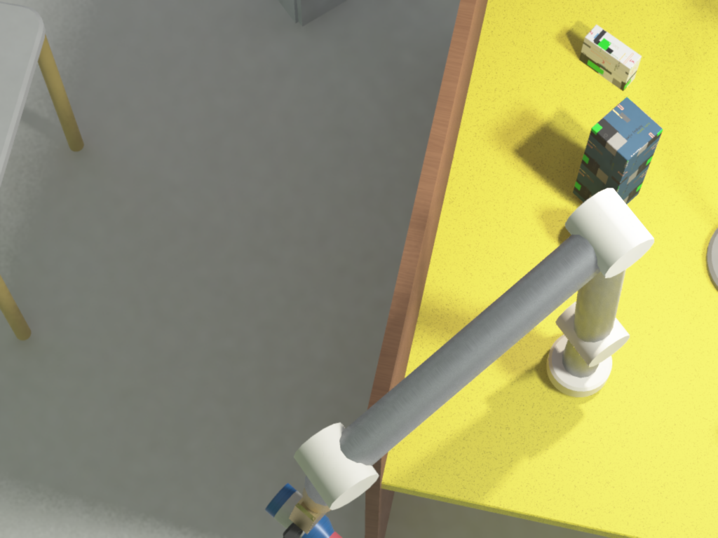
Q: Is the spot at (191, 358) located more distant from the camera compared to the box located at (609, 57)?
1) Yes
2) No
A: 1
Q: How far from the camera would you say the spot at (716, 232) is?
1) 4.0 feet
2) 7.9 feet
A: 2
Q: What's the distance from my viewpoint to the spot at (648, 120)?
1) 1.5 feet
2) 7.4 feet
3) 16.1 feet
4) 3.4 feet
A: 2
